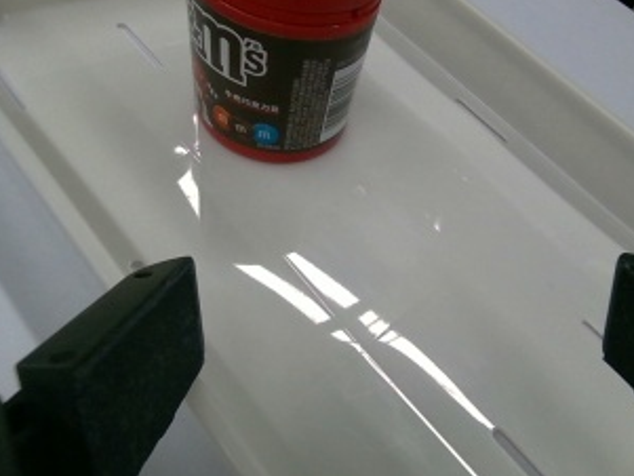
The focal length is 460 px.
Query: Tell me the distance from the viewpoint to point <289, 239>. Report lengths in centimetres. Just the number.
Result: 17.5
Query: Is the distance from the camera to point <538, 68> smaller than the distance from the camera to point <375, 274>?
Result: nope
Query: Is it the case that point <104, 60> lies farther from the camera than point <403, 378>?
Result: yep
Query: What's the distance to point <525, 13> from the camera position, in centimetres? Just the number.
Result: 31.2
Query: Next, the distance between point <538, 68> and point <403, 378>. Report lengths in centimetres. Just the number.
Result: 15.8
